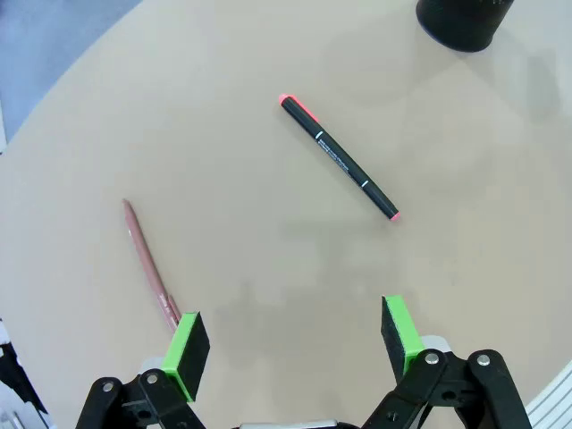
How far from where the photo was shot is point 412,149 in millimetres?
245

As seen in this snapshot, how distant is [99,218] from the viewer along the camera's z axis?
0.284 meters

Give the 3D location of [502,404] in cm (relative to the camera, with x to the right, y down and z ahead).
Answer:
(6.3, 5.4, 7.0)

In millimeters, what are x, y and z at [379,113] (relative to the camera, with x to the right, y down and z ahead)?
(76, -89, 252)

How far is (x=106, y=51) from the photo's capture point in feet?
1.013

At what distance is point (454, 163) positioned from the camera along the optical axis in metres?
0.239

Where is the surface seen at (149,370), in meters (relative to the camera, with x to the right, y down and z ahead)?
(-0.052, 0.056, 0.106)

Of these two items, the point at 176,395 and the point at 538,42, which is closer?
the point at 176,395

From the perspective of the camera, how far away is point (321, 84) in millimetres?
262

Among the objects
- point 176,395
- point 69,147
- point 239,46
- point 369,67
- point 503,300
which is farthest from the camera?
point 69,147

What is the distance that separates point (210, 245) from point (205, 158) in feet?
0.246

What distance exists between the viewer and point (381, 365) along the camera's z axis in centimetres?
23.2

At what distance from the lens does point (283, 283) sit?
0.823 ft

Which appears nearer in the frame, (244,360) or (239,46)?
(244,360)

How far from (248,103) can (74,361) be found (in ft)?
1.060

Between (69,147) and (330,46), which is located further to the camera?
(69,147)

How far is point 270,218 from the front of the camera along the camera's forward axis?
257mm

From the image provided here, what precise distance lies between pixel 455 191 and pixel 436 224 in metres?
0.032

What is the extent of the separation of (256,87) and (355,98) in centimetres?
8.7

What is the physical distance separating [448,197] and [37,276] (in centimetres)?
42.9

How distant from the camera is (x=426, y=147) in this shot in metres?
0.244

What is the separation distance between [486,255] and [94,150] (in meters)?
0.384

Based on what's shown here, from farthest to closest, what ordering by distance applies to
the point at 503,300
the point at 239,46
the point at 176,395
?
the point at 239,46, the point at 503,300, the point at 176,395
